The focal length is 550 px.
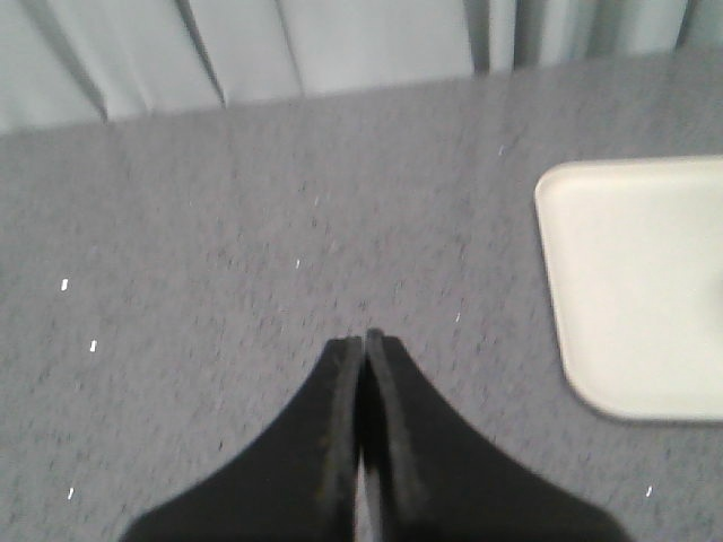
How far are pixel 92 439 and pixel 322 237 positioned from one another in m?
0.216

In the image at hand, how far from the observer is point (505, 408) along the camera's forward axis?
0.330 m

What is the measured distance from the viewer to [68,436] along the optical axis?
0.353 m

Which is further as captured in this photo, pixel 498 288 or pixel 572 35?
pixel 572 35

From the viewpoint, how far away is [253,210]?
49.5cm

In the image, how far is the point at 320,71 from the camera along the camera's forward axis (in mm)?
615

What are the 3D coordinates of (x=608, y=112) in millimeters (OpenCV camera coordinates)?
(236, -128, 535)

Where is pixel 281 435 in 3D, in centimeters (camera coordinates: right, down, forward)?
(-1.1, 2.7, 7.8)

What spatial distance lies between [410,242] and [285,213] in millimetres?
118

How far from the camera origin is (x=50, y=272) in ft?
1.539

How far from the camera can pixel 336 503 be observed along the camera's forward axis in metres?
0.065

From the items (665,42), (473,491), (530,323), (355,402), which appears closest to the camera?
(473,491)

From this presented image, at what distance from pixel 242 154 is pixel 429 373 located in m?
0.316

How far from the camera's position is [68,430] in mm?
356

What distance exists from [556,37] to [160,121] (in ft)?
1.462

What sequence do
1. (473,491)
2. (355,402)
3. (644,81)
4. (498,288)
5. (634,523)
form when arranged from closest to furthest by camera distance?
(473,491)
(355,402)
(634,523)
(498,288)
(644,81)

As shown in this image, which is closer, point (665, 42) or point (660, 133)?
point (660, 133)

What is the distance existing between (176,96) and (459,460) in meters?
0.622

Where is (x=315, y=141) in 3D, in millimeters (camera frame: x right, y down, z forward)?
(-47, -106, 561)

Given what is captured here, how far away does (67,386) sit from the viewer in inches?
15.02

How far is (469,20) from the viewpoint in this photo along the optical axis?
58.8 cm

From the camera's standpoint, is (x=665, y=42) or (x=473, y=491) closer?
(x=473, y=491)

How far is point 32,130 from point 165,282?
13.60 inches
